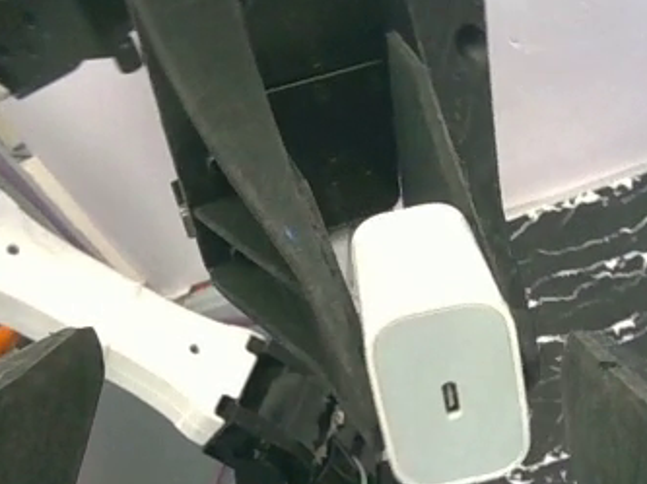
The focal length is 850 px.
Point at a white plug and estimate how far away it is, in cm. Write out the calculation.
Location: (438, 323)
Edge pixels: (366, 358), (515, 333)
Size in the image = sqrt((515 - 366)^2 + (358 - 333)^2) = 151 px
Actual size ≈ 2.7 cm
Distance = focal length * actual size / size in the image = 850 * 2.7 / 151 = 15.2 cm
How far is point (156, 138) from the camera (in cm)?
78.1
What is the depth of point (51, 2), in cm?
29.1
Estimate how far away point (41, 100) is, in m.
0.757
